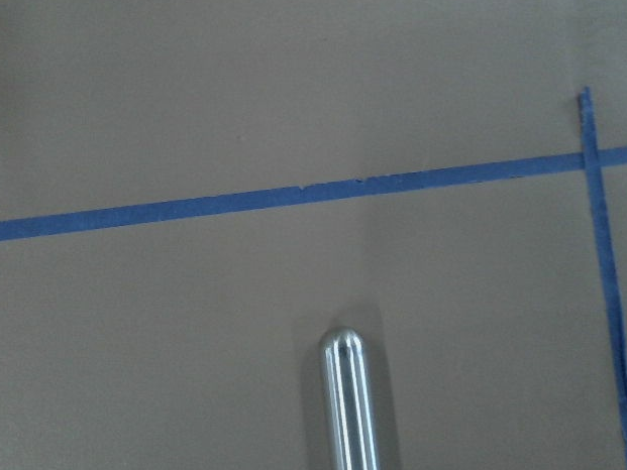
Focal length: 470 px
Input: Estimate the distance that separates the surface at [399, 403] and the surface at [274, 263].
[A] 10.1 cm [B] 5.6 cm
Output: [A]
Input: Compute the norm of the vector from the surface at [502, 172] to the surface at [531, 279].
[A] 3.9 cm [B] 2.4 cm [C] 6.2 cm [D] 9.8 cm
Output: [C]
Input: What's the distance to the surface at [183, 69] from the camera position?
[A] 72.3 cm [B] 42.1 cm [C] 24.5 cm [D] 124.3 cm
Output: [C]
